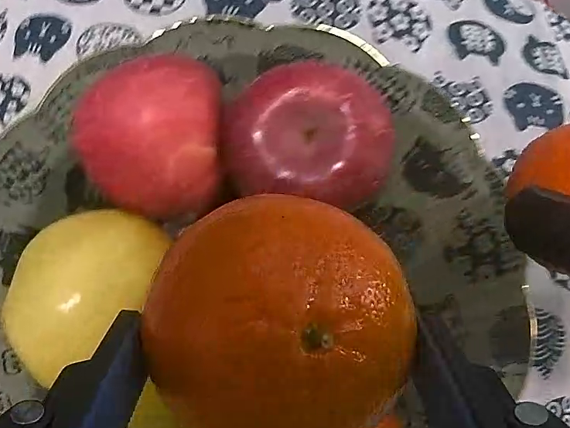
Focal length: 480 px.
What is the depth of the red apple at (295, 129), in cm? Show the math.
True size ≈ 7.0 cm
Endpoints: (223, 120), (392, 143)
Size in the image = √((392 − 223)² + (143 − 120)²) = 171 px
Depth = focal length × true size / size in the image = 480 × 7.0 / 171 = 19.6 cm
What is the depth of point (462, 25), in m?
0.275
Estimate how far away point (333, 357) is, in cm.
8.9
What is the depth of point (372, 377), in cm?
9.2
